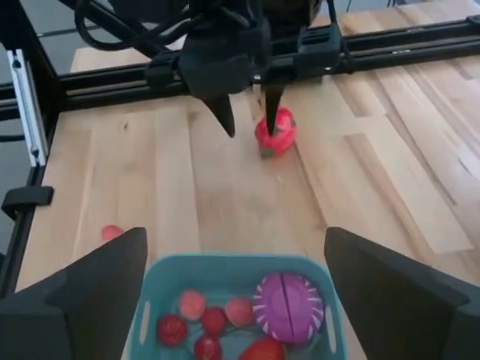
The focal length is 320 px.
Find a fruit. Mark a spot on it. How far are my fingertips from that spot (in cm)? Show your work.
Where the fingertips would meet: pixel (242, 236), depth ≈ 10.9 cm
Fruit: pixel (171, 325), depth ≈ 28.0 cm
Ahead = object depth − fingertip depth = 28.0 − 10.9 = 17.1 cm
Right of the fingertips ≈ -4.5 cm
Down from the fingertips ≈ 10.6 cm
Distance = √(ahead² + right² + down²) = √(17.1² + (-4.5)² + 10.6²) = 20.6 cm
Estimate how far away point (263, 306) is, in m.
0.262
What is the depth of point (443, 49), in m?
0.505
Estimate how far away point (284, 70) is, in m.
0.269
